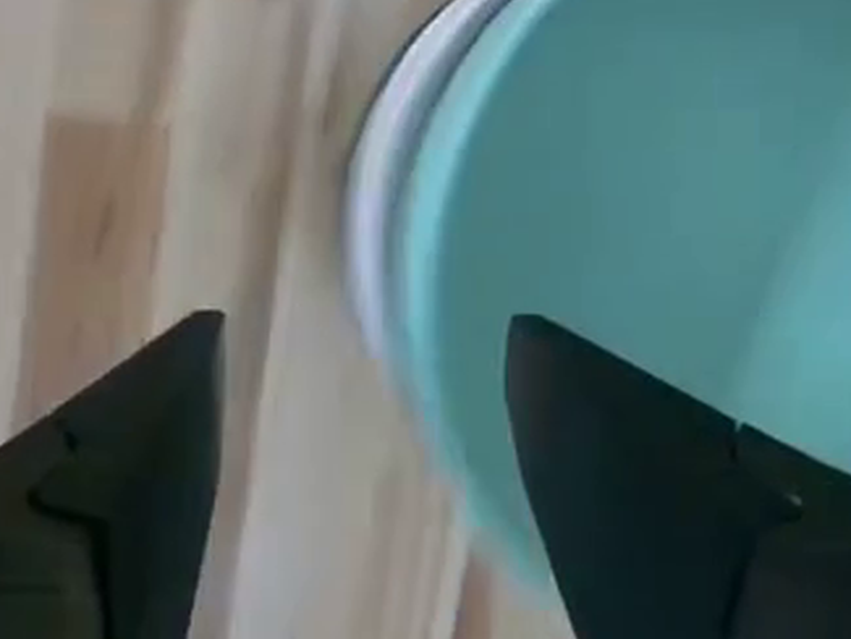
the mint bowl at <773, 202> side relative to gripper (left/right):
Right.
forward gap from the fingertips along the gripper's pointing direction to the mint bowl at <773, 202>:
98 millimeters.
